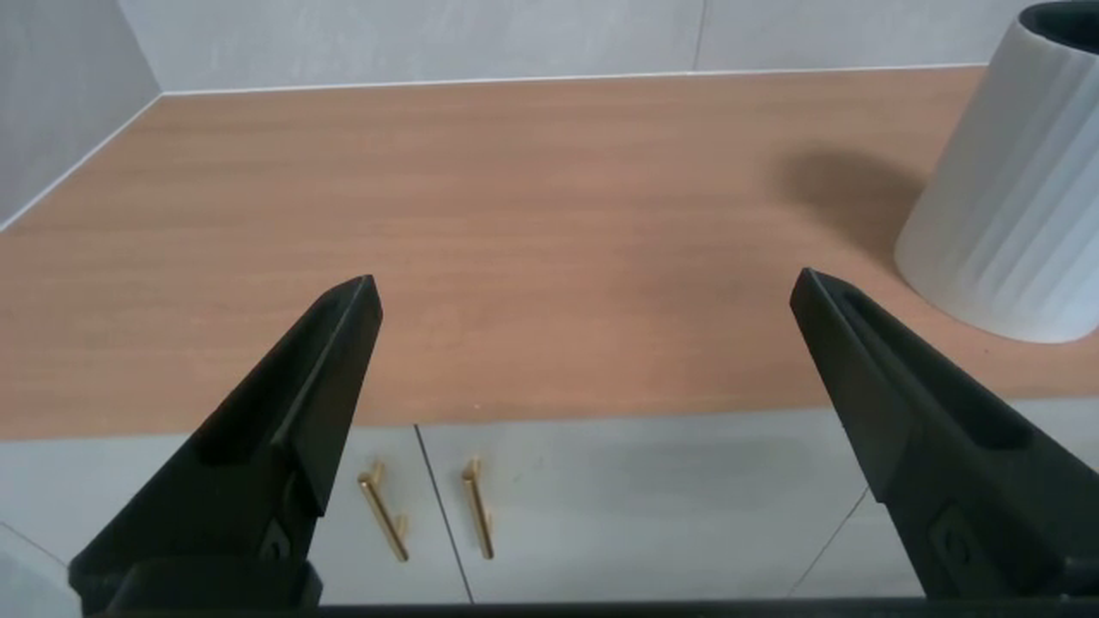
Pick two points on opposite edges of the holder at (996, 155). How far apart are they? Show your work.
Physical span: about 19.6 cm
Endpoints: (996, 48), (996, 333)
Apparent span = 333 - 48 = 285 px
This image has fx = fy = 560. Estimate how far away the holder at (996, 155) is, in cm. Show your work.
Distance from the camera = focal length * physical span / apparent span = 560 * 19.6 / 285 = 38.5 cm
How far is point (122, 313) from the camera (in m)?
0.437
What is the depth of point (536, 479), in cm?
43.9
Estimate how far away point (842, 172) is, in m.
0.590
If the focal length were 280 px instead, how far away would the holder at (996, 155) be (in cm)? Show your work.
Distance from the camera = focal length * physical span / apparent span = 280 * 19.6 / 285 = 19.3 cm
